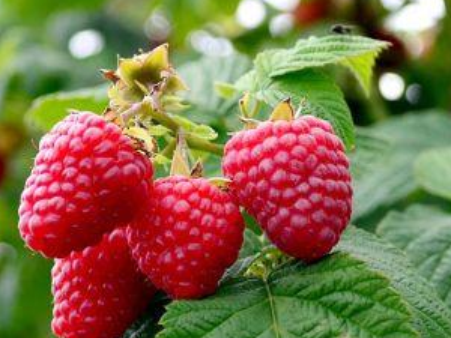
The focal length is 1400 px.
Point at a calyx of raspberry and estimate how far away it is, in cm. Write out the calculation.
Location: (145, 81)
Edges: (110, 87), (179, 77)
Size in pixels = √((179 - 110)² + (87 - 77)²) = 70 px
Real size ≈ 1.2 cm
Depth = focal length × real size / size in pixels = 1400 × 1.2 / 70 = 24.0 cm
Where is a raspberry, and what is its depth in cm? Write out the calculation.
Location: (292, 184)
Edges: (259, 125), (331, 250)
Size in pixels = √((331 - 259)² + (250 - 125)²) = 144 px
Real size ≈ 2.2 cm
Depth = focal length × real size / size in pixels = 1400 × 2.2 / 144 = 21.4 cm
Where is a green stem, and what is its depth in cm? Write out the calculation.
Location: (185, 135)
Edges: (145, 108), (221, 153)
Size in pixels = √((221 - 145)² + (153 - 108)²) = 88 px
Real size ≈ 1.5 cm
Depth = focal length × real size / size in pixels = 1400 × 1.5 / 88 = 23.9 cm
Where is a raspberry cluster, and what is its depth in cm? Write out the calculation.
Location: (172, 215)
Edges: (27, 245), (349, 176)
Size in pixels = √((349 - 27)² + (245 - 176)²) = 329 px
Real size ≈ 5.1 cm
Depth = focal length × real size / size in pixels = 1400 × 5.1 / 329 = 21.7 cm
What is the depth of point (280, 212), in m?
0.215
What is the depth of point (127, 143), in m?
0.221
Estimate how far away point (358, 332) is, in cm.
21.0
